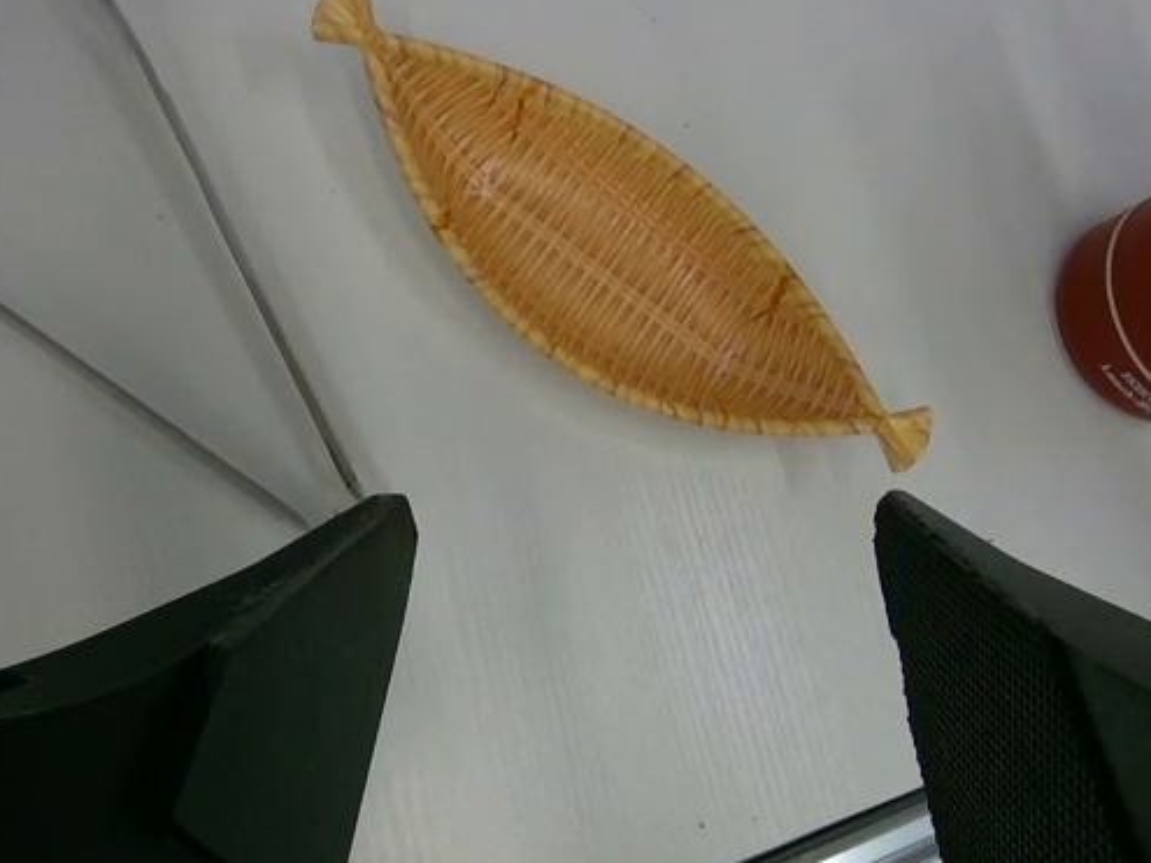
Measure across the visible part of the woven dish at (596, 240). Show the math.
Real size ≈ 25.5 cm
Edges: (314, 24), (841, 434)
Size in pixels = √((841 − 314)² + (434 − 24)²) = 668 px
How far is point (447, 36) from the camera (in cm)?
39.9
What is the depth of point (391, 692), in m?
0.341
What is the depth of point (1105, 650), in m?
0.083
